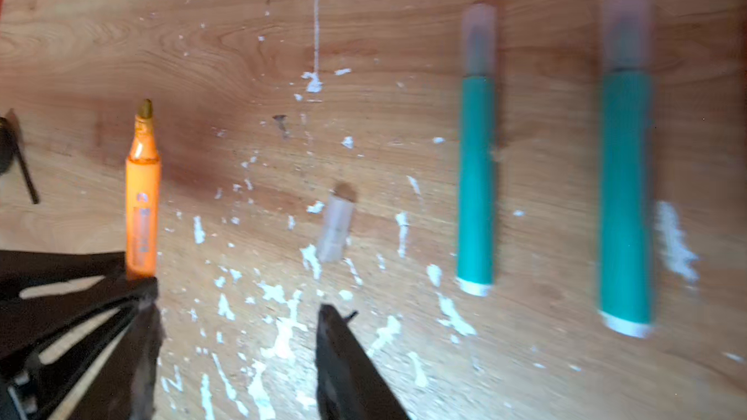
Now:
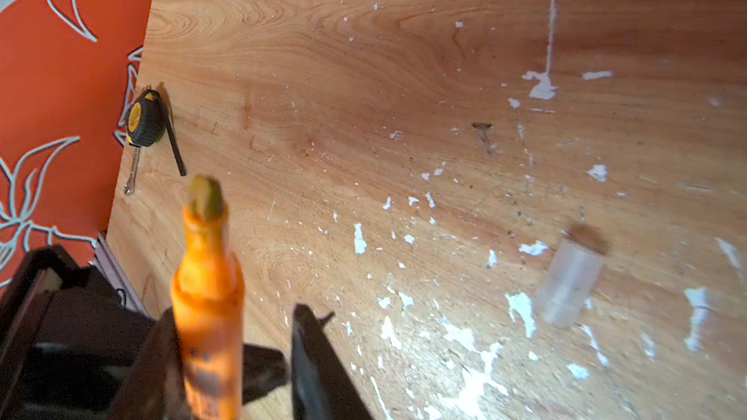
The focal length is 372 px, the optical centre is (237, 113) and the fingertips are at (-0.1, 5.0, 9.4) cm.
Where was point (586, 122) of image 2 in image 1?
[339, 106]
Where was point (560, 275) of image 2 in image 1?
[329, 223]
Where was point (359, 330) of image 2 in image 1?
[202, 314]
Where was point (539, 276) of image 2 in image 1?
[319, 228]
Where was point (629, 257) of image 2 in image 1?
[367, 200]
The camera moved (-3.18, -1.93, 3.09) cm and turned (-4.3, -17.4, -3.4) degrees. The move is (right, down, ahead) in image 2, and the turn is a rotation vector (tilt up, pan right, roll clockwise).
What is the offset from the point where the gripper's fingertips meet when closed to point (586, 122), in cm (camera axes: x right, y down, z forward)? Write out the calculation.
Match in image 1: (339, 106)
Lens distortion: small
Without the rotation = (339, 106) rotated by (4.3, 17.4, 3.4) degrees = (478, 85)
Disparity in x = 478 − 586 = -108 px
Pixels from centre = 478 − 237 = 241 px
Depth = (focal length × move right − pixels from centre × move ahead) / disparity = (372 × (-3.18) − 241 × 3.09) / (-108) = (-1182.96 − 744.69) / (-108) = -1927.65 / (-108) = 17.8 cm
Right of the camera = (x − centre x) × depth / focal length = (586 − 237) × 17.8 / 372 = 16.7 cm
Down from the camera = (y − centre y) × depth / focal length = (122 − 113) × 17.8 / 372 = 0.4 cm
Offset = (right, down, depth) − fingertips = (16.7, 0.4, 17.8) − (-0.1, 5.0, 9.4) = (16.8, -4.6, 8.4) cm
Between the fingers? no
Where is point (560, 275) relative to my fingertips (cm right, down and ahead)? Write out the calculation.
Match in image 1: (329, 223)
Lens distortion: small
Without the rotation = (329, 223) rotated by (4.3, 17.4, 3.4) degrees = (452, 215)
Disparity in x = 452 − 560 = -108 px
Pixels from centre = 452 − 237 = 215 px
Depth = (focal length × move right − pixels from centre × move ahead) / disparity = (372 × (-3.18) − 215 × 3.09) / (-108) = (-1182.96 − 664.35) / (-108) = -1847.31 / (-108) = 17.1 cm
Right of the camera ≈ 14.9 cm
Down from the camera ≈ 7.0 cm
Offset = (right, down, depth) − fingertips = (14.9, 7.0, 17.1) − (-0.1, 5.0, 9.4) = (15.0, 2.0, 7.7) cm
Between the fingers? no
